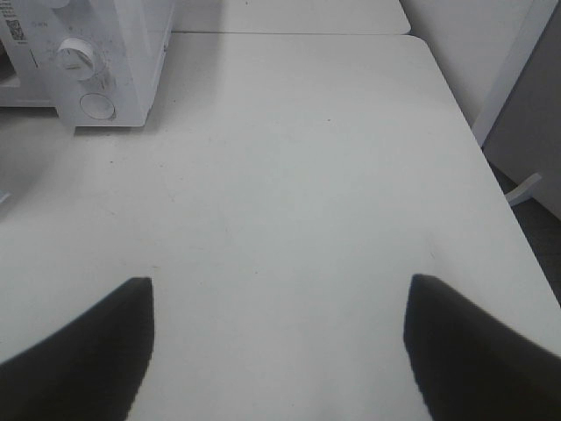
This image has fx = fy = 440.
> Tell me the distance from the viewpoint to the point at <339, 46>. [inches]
27 inches
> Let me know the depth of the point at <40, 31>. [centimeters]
42 centimeters
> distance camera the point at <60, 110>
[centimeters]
49 centimeters
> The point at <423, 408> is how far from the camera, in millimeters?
333 millimeters
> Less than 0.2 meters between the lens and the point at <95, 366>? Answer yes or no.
Yes
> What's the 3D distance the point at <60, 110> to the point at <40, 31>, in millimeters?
94 millimeters
